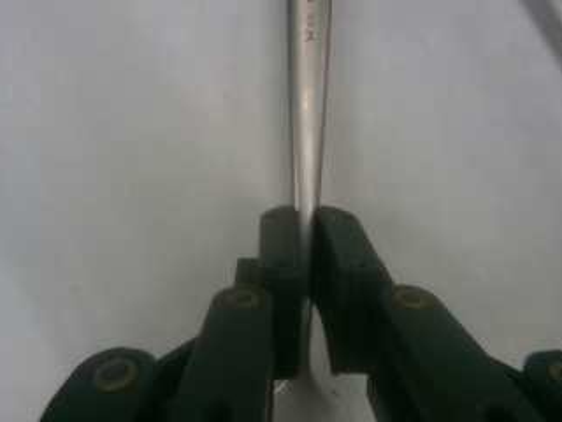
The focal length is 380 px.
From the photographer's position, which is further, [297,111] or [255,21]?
[255,21]

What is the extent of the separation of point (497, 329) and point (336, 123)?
8.1cm

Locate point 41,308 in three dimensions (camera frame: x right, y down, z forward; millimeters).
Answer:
(-81, 33, 126)

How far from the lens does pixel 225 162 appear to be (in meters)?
0.124

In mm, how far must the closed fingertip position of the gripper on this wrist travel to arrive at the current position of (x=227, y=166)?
34

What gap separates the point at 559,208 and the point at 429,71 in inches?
2.30

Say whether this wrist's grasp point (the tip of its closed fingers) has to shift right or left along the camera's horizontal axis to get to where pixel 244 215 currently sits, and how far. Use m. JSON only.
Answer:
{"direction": "left", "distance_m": 0.018}

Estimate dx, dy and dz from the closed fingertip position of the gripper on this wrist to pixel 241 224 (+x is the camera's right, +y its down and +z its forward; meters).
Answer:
(-0.019, -0.002, 0.011)

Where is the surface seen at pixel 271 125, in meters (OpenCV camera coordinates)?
(-0.003, -0.028, 0.123)

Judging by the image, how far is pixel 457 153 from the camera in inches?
4.75

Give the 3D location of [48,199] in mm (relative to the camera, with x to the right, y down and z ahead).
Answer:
(-79, -4, 127)

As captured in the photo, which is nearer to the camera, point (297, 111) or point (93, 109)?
point (297, 111)

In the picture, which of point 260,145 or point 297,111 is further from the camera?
point 260,145

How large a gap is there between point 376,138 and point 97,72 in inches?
3.76

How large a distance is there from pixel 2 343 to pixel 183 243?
0.072m

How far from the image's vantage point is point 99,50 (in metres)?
0.127

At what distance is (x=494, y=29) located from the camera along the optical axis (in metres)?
0.121

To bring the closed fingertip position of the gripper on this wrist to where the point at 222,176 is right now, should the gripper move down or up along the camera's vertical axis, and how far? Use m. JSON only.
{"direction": "up", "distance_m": 0.018}

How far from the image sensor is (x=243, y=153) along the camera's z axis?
12.4cm

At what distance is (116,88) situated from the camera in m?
0.127

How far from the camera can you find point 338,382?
0.109 meters

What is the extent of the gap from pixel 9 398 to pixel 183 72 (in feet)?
0.407

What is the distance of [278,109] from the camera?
0.405 feet

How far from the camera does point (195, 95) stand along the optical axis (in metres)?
0.125
